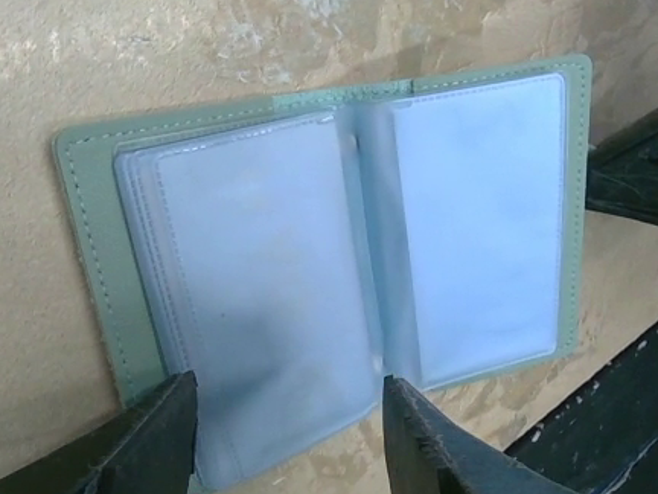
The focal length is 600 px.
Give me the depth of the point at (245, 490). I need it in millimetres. 178 mm
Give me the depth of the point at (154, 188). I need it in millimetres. 142 mm
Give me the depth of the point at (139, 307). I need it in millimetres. 148 mm
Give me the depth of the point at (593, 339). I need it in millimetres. 282 mm
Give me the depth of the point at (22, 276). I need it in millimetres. 134 mm
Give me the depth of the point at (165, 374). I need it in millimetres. 152 mm
